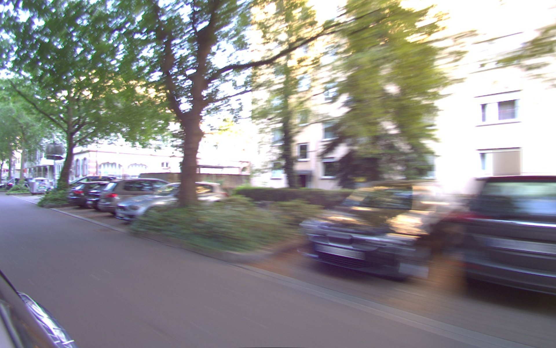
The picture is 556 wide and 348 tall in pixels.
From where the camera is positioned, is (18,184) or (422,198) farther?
(18,184)

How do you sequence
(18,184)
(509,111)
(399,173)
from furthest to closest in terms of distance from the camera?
(18,184) > (509,111) > (399,173)

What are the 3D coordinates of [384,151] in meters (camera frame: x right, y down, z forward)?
(4.63, -0.86, 12.09)

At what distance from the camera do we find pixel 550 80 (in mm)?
6075

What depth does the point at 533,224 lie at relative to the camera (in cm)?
313

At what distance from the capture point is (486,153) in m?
15.5

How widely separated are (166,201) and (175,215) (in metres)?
2.27

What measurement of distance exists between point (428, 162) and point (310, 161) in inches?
407

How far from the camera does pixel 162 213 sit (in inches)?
360

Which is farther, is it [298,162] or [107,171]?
[107,171]

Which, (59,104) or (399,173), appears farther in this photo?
(59,104)

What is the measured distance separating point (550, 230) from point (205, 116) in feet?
25.6

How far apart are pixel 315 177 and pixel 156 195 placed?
45.0ft

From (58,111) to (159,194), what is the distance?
1346cm

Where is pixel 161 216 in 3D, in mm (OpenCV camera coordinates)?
(-3017, 1126, 7777)

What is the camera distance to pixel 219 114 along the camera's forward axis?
1226 centimetres

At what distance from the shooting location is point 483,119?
15.5 m

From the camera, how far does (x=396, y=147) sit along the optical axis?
12.5 metres

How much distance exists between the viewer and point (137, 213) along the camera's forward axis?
9.48 m

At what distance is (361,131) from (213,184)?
259 inches

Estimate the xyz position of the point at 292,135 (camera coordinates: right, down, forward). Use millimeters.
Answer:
(986, -1897, 14988)

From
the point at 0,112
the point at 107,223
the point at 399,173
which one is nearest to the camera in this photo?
the point at 107,223

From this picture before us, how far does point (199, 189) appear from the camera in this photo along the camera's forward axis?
8290 mm
